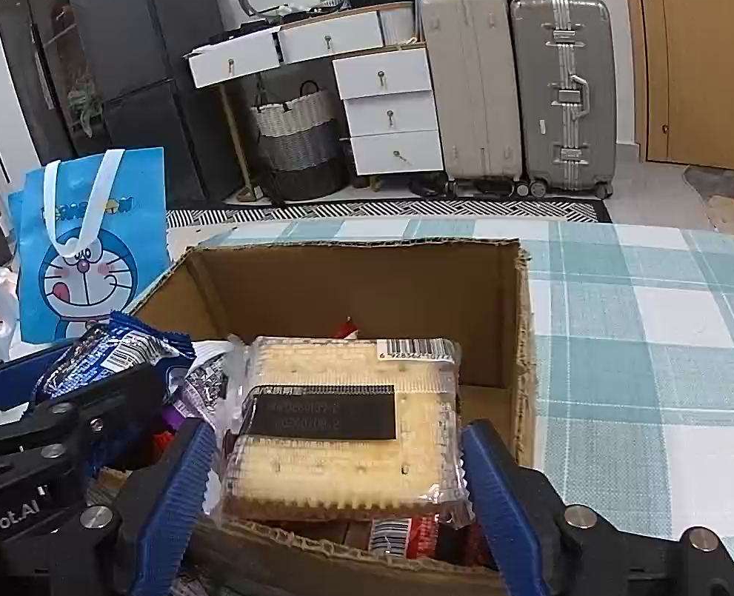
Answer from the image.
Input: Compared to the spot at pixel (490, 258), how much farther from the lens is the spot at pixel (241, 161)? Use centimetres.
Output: ~201.1 centimeters.
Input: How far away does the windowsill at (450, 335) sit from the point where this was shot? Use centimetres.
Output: I can't find the windowsill in this picture.
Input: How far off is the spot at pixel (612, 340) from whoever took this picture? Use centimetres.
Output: ~29.0 centimeters.
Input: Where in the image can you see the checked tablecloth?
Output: (686, 394)
